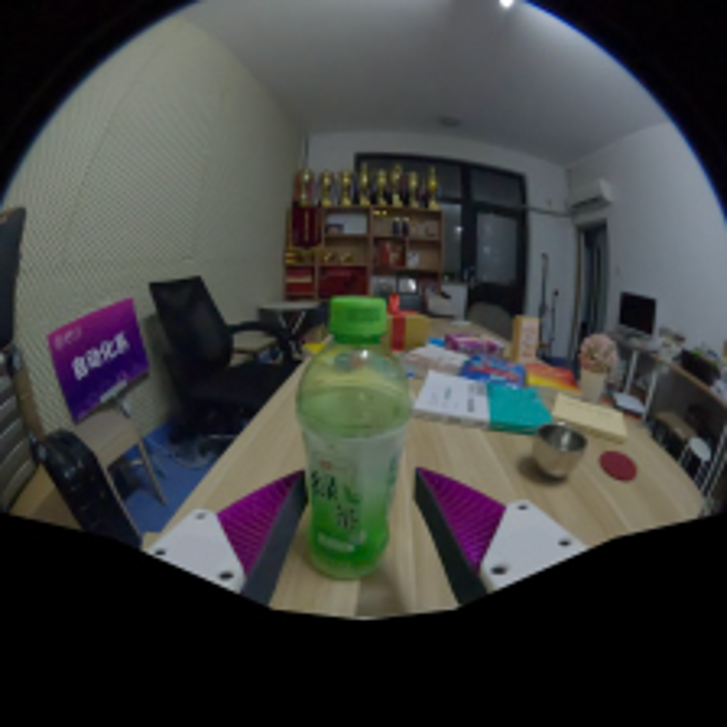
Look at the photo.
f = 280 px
Q: By how much does the camera's distance to the small metal cup seen at (559,452) exceed its distance to the green-capped bottle seen at (355,446) in m? Number only.
A: 0.125
Q: How far off is the table seen at (245,455) from whoever took this picture in m? Number only.
A: 0.339
Q: Report the point-to-point distance between the table seen at (245,455) and the small metal cup seen at (559,452). Measure in m. Number only.
A: 0.399
Q: Give me the range from the camera to pixel (316,579). Measure in m. Number only.
A: 0.174
Q: What's the range from the camera to pixel (309,579) in m? Number only.
A: 0.174
Q: What is the depth value of pixel (352,134) in m? Number only.
A: 2.447
Q: From this vantage point, how far off is pixel (160,459) in m? Number only.
A: 1.200
Q: Is pixel (394,579) farther from the camera than pixel (472,160)? Return a boolean.
A: False
